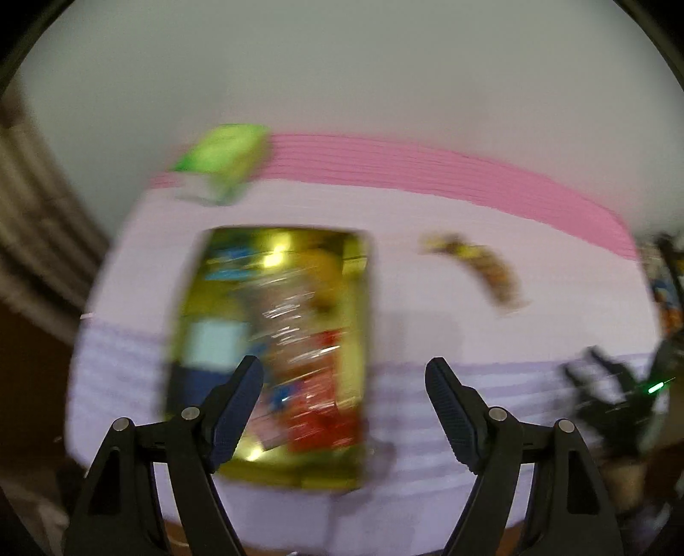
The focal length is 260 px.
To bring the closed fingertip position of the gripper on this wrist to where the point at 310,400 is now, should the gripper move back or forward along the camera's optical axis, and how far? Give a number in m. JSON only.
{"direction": "forward", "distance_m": 0.072}

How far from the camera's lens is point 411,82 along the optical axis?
32.6cm

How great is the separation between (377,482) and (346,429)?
0.07 metres

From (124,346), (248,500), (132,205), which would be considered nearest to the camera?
(248,500)

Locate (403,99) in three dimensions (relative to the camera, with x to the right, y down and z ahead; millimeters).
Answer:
(104, -325, 358)

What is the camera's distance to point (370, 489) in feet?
0.63

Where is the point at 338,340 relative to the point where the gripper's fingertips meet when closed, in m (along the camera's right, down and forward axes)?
(-0.004, 0.009, 0.096)

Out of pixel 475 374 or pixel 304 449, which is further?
pixel 475 374

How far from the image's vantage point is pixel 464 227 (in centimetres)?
34.6

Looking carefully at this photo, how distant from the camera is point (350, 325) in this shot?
0.770ft

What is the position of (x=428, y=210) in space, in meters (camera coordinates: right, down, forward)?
(0.124, -0.114, 0.356)

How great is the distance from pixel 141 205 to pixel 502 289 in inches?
22.64

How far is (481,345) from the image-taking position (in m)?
0.26

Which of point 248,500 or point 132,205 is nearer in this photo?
point 248,500

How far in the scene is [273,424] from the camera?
0.19 metres

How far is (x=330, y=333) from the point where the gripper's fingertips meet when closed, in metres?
0.10

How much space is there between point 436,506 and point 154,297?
15.60 inches

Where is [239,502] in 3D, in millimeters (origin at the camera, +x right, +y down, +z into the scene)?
(-100, 204, 176)

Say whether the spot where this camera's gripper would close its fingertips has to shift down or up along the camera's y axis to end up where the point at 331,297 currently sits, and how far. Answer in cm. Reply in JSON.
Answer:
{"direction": "up", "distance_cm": 2.8}

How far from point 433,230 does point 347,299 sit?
0.17m

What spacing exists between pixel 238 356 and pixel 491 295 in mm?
299

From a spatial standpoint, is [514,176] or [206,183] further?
[514,176]

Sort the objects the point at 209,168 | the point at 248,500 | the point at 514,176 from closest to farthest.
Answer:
the point at 248,500, the point at 209,168, the point at 514,176

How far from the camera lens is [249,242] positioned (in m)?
0.28

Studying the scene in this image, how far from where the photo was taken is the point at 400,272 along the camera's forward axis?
11.94 inches

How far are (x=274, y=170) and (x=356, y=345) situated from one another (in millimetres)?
307

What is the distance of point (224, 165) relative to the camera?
0.974 feet
